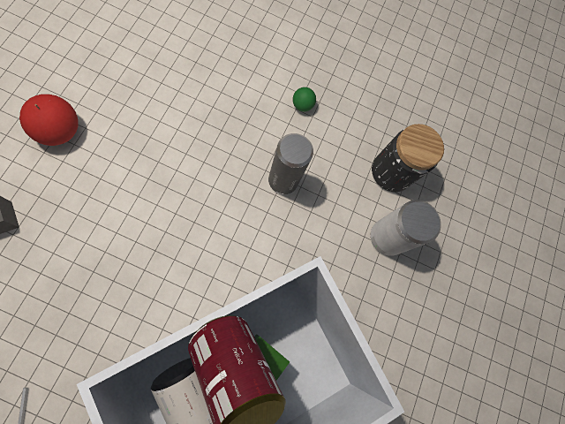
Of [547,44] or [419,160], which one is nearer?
[419,160]

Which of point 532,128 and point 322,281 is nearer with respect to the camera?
point 322,281

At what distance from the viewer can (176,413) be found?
0.43 meters

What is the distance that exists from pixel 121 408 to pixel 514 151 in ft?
2.60

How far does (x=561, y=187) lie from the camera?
2.447ft

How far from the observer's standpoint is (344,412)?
1.643 ft

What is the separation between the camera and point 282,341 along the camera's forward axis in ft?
1.98

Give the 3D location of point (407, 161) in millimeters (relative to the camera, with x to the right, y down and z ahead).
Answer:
(190, -77, 586)

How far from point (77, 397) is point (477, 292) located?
2.139 feet

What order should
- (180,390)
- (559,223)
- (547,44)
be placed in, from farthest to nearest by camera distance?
1. (547,44)
2. (559,223)
3. (180,390)

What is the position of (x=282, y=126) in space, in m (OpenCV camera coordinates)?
(-0.001, -0.155, 0.702)

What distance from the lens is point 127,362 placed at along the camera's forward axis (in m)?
0.42

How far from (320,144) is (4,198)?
0.52 m

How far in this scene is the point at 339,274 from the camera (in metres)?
0.65

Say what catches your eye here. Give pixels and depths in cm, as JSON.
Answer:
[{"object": "can", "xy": [235, 374], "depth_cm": 38.2}, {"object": "ball", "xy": [304, 99], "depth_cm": 67.8}]

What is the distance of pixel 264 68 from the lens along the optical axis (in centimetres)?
72.9

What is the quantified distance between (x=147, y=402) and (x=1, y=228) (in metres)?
0.34

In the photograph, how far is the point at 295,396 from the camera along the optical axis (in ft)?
1.92
